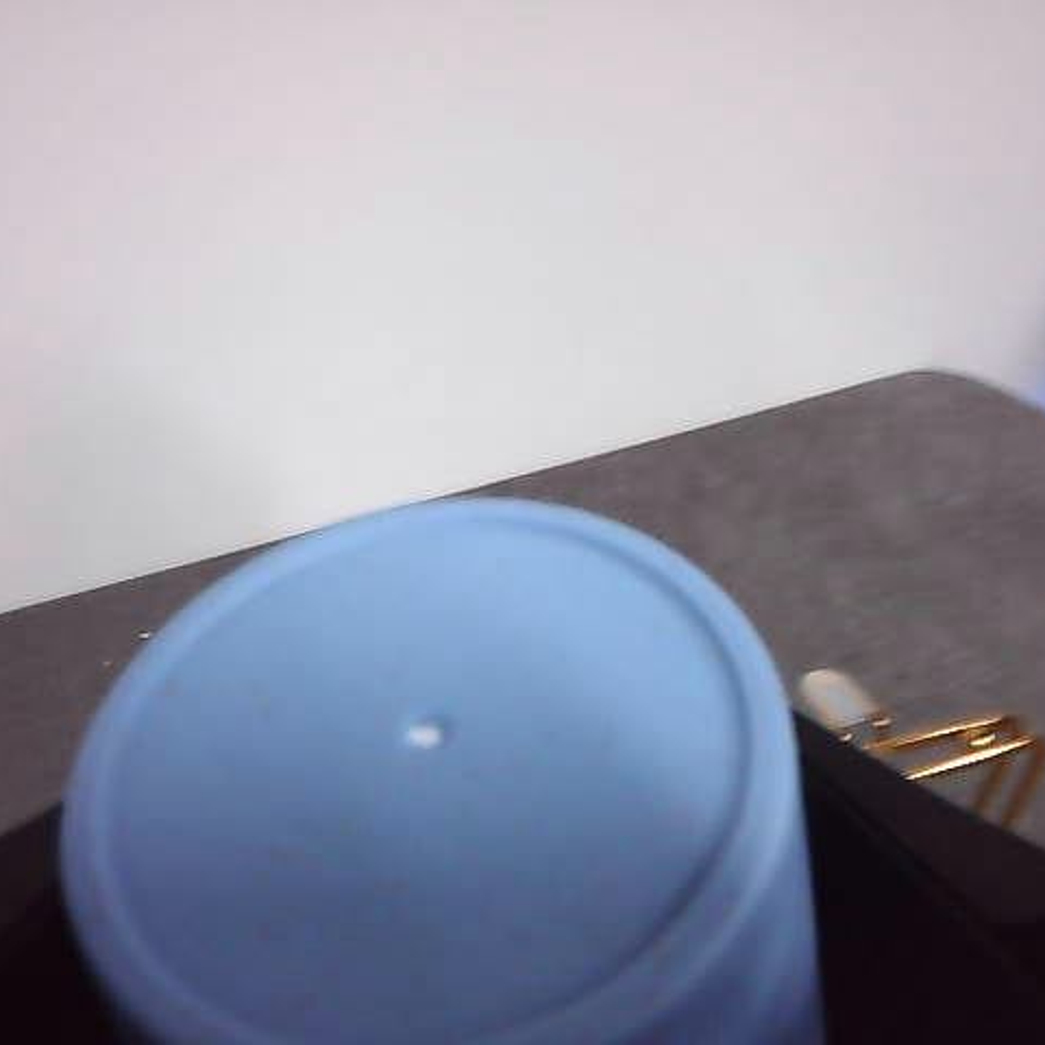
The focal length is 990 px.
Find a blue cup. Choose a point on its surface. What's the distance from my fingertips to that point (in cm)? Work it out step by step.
Where the fingertips would meet: pixel (494, 723), depth ≈ 13.3 cm
Blue cup: pixel (447, 778), depth ≈ 7.1 cm
Ahead = object depth − fingertip depth = 7.1 − 13.3 = -6.2 cm
Right of the fingertips ≈ -0.3 cm
Down from the fingertips ≈ -0.9 cm
Total distance = √(ahead² + right² + down²) = √((-6.2)² + (-0.3)² + (-0.9)²) = 6.3 cm
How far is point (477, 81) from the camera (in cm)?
57.7
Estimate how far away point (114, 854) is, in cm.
6.8
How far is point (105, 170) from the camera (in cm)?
50.7
